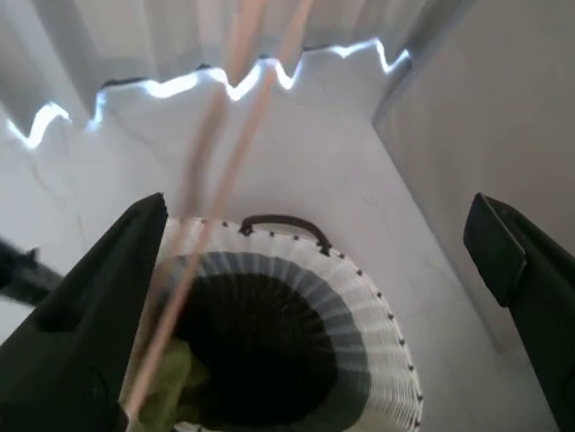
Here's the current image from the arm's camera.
Q1. depth from camera for the surface at (x=197, y=46)
Answer in a sentence.
A1. I'd estimate 114.8 centimetres.

Q2. depth from camera for the surface at (x=431, y=401)
Answer in a sentence.
A2. I'd estimate 101.1 centimetres.

Q3. depth from camera for the surface at (x=455, y=165)
Answer in a sentence.
A3. I'd estimate 105.1 centimetres.

Q4. depth from camera for the surface at (x=469, y=292)
Answer in a sentence.
A4. I'd estimate 111.3 centimetres.

